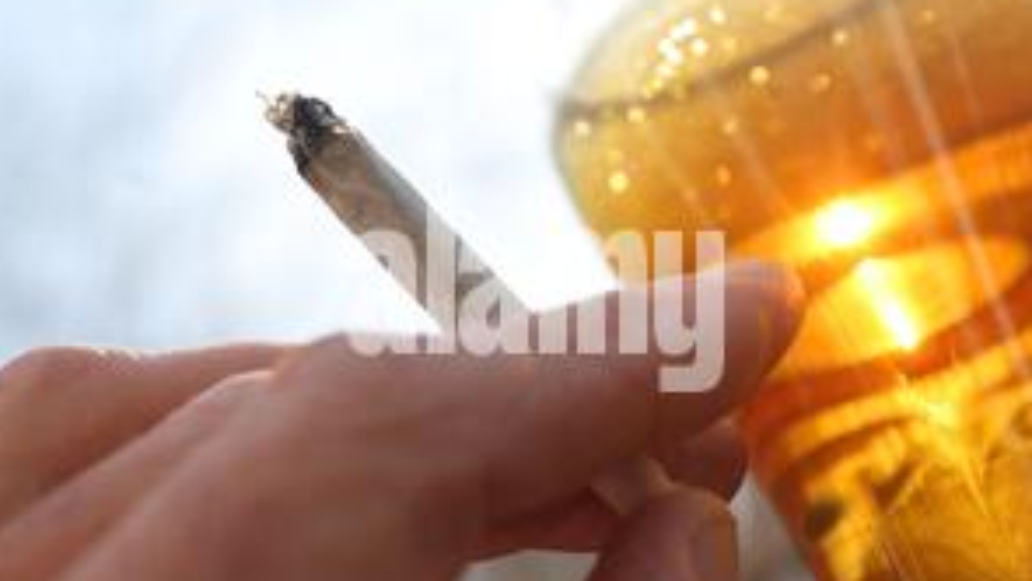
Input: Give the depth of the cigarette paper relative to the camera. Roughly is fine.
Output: Around 12 in
